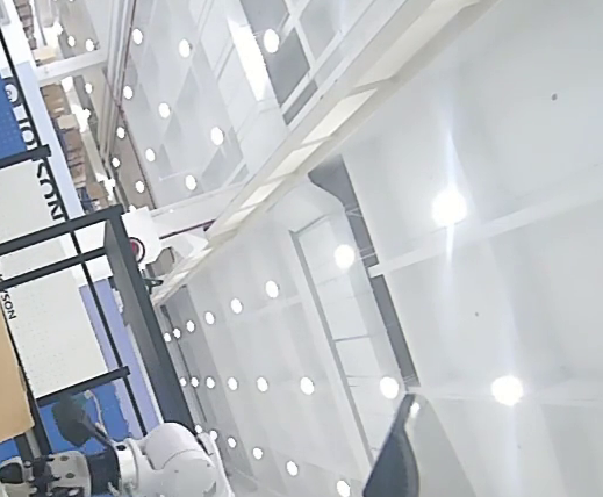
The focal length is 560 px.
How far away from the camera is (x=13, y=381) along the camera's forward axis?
0.56m

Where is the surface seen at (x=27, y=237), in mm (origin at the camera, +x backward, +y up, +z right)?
(-1050, 39, -533)

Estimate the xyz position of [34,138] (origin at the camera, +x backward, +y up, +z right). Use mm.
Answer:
(-3077, 663, -1479)

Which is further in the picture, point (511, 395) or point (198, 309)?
point (198, 309)

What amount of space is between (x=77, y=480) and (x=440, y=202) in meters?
5.54

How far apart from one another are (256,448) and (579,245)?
4.49m

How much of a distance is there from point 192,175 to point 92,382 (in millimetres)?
4922

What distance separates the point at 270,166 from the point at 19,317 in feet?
12.64

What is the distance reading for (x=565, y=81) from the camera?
5154 mm

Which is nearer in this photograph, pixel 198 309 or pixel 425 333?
pixel 425 333

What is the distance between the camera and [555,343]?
5.12 metres

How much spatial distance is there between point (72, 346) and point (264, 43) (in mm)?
4396

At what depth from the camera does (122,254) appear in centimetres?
112.4

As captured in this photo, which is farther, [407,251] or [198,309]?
[198,309]

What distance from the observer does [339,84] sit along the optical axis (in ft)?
18.75

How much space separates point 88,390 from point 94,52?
5403 millimetres

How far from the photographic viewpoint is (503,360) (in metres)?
5.45

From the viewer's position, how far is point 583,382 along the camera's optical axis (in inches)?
194.56

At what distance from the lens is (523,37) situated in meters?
5.37

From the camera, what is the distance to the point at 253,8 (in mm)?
6347

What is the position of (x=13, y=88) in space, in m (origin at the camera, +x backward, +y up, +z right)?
(-3.112, 0.956, -1.609)
